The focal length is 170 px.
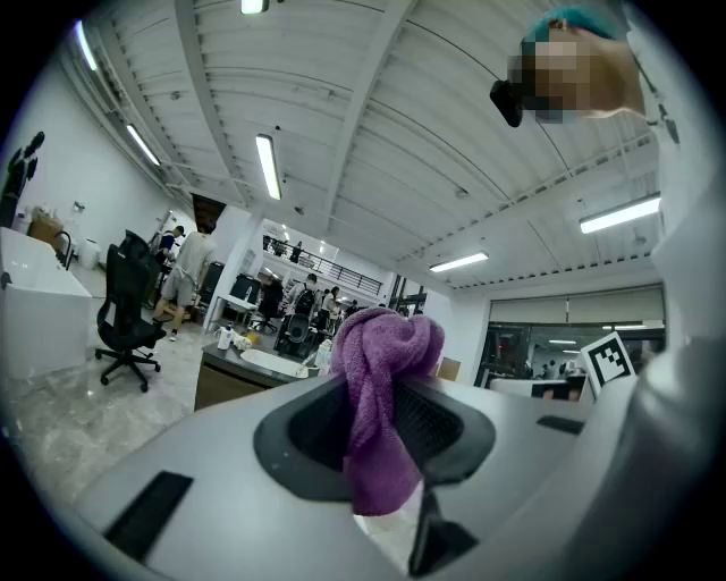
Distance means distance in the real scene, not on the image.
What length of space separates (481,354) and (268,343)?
4.641 metres

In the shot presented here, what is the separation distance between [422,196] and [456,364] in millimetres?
3723

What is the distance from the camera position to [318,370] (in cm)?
114.4

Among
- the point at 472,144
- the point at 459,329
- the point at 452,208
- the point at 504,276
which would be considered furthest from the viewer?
the point at 459,329

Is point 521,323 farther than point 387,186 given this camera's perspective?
Yes

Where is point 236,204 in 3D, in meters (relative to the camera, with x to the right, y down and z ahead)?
(-2.917, -1.912, 3.092)

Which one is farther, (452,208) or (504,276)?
(504,276)

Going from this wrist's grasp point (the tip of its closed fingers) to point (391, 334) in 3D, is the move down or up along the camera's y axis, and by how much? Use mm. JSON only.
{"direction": "up", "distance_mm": 28}

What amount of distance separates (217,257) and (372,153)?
3735mm

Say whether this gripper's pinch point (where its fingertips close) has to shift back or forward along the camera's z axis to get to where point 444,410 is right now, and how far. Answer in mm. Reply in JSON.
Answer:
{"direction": "back", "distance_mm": 53}

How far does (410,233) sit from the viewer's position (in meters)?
2.856

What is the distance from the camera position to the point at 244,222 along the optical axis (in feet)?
10.597

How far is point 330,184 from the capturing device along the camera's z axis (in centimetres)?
202.6

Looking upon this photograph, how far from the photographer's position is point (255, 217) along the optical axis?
3166 millimetres

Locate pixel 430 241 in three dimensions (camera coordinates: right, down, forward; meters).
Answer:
(1.141, -0.854, 2.860)

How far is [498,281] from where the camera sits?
3.296m

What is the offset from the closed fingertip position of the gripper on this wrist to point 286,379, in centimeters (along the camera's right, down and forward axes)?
(-45.0, 45.0, 73.0)

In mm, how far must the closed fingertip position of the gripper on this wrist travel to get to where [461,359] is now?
4516

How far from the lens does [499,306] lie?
3.370 meters

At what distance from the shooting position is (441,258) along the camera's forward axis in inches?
125.34

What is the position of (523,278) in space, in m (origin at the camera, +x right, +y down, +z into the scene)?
(3.165, -0.218, 2.721)

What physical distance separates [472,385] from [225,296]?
5.490 meters

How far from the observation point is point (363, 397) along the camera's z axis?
86 millimetres

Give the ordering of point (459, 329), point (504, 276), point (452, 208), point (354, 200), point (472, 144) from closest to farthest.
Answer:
point (472, 144) < point (452, 208) < point (354, 200) < point (504, 276) < point (459, 329)

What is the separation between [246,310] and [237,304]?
0.215m

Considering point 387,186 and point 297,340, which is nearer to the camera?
point 387,186

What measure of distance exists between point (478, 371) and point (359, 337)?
14.660 feet
